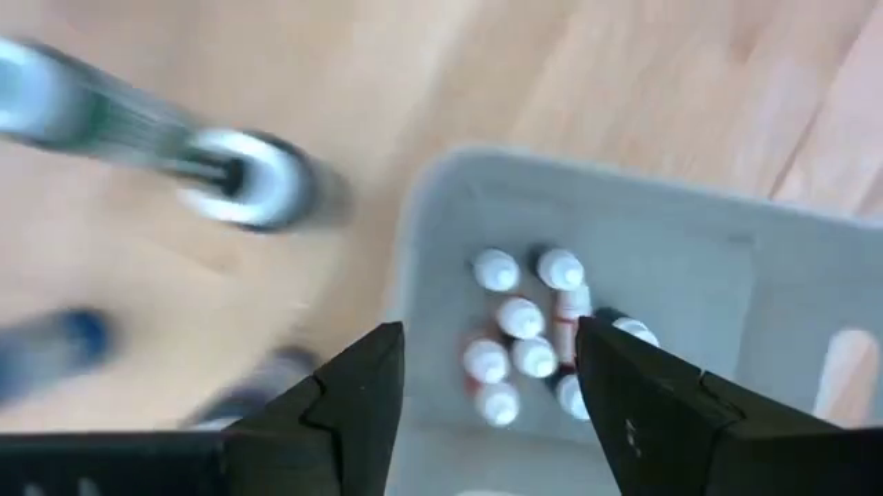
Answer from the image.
Input: Find the offset of the small blue-capped bottle at 57,345 from the fingertip point, expressed in the gripper frame. I need it in millimeters.
Output: left 181, then down 49, then forward 71
Input: Along the direction of approach, how far does the white cap at 519,318 lie ahead of the tips in millimeters?
Output: 77
Input: Is the robot's tool lined up with the white cap at 519,318, allowing 30 millimeters of error?
Output: No
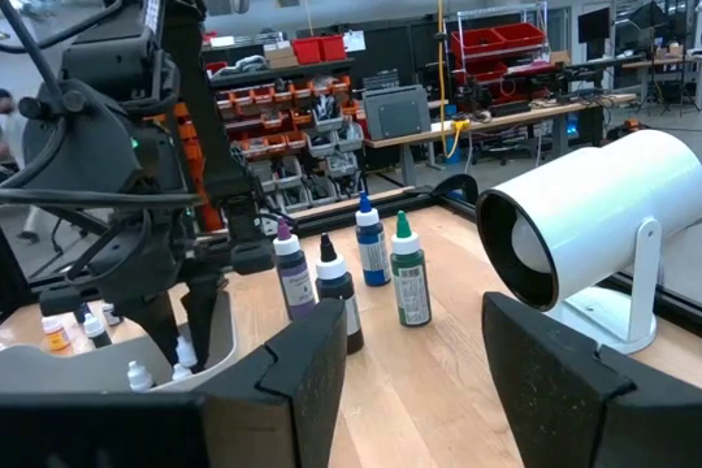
Input: Along the direction of approach, how far does the small blue-capped bottle at 368,225 lie ahead of the tips in millimeters?
Output: 389
